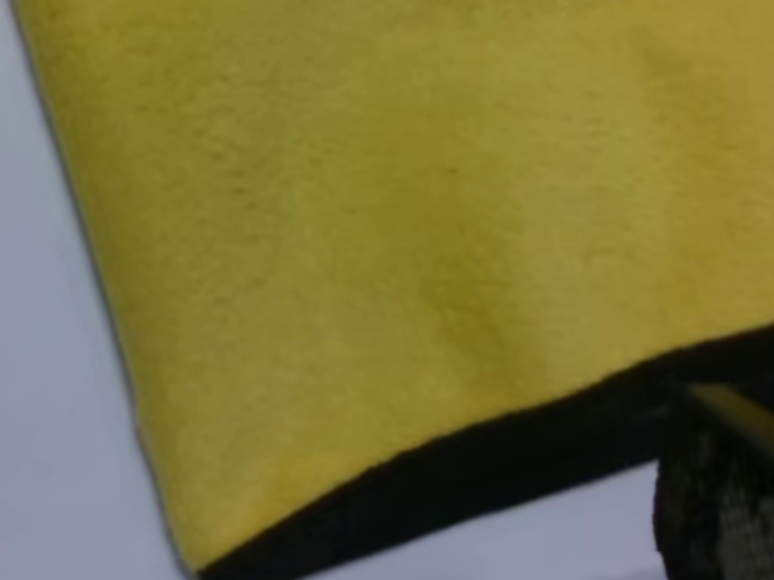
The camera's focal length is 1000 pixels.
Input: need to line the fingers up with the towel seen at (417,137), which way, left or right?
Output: right
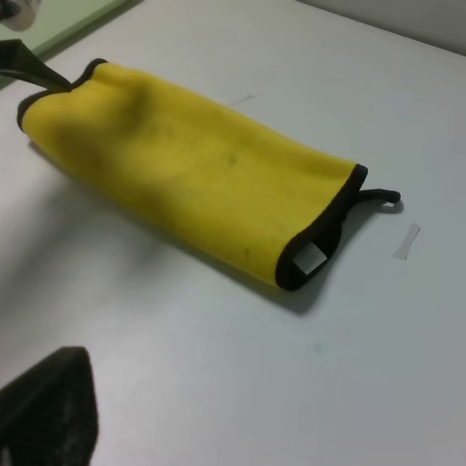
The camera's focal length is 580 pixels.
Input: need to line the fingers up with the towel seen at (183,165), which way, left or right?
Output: left
